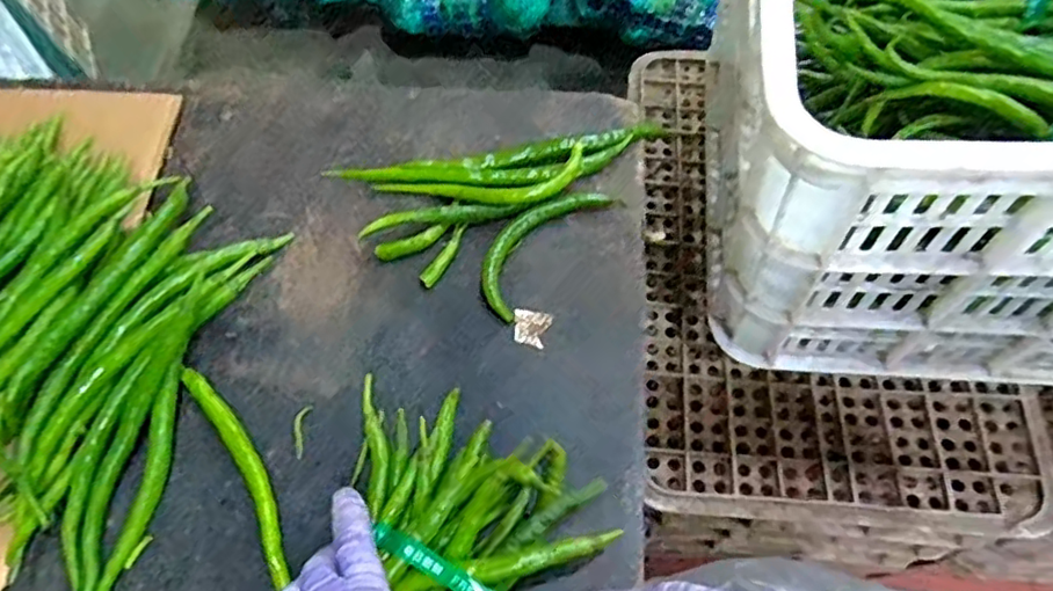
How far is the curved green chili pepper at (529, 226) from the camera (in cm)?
56.0
